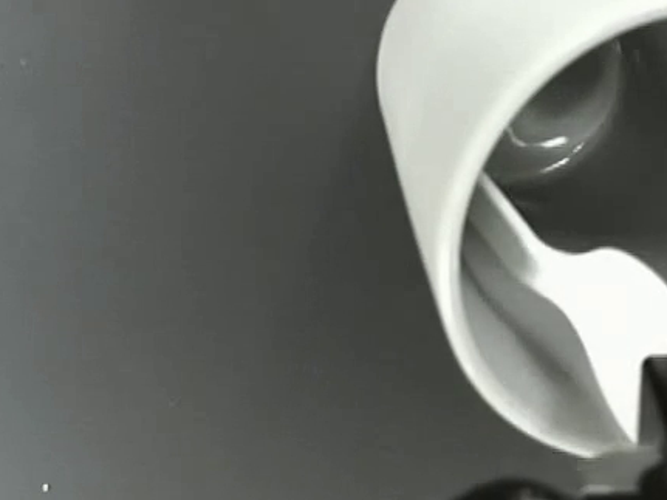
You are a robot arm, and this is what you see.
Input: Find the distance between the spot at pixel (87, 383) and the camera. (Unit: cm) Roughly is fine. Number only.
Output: 33
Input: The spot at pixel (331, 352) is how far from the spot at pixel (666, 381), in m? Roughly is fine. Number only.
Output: 0.19
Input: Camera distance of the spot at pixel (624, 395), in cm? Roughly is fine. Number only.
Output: 18
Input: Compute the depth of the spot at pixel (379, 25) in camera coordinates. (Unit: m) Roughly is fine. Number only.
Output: 0.30
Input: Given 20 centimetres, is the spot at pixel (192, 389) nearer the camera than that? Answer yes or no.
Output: No
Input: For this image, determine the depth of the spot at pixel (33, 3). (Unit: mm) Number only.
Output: 286
